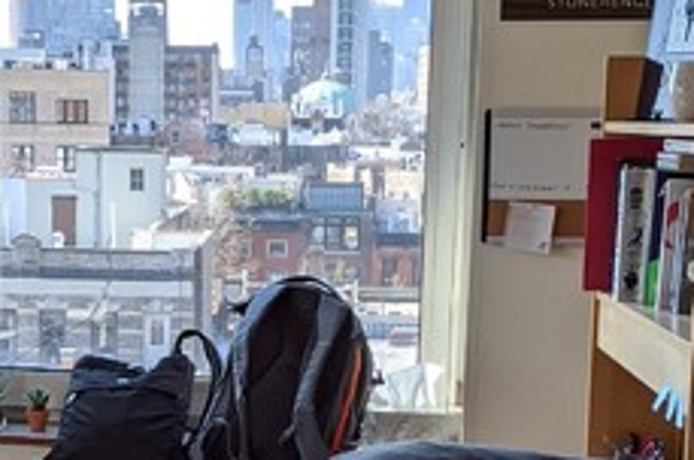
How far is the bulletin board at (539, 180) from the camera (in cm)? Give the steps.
Endpoints: (538, 107), (538, 252)
Physical span ≈ 28.9 cm
Apparent span = 252 - 107 = 145 px
Focal length ≈ 1850 px
Distance from the camera = focal length · physical span / apparent span = 1850 · 28.9 / 145 = 368.7 cm
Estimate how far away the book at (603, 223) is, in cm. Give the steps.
Endpoints: (640, 134), (584, 292)
Physical span ≈ 31.6 cm
Apparent span = √((640 - 584)² + (292 - 134)²) = 168 px
Distance from the camera = focal length · physical span / apparent span = 1850 · 31.6 / 168 = 348.0 cm
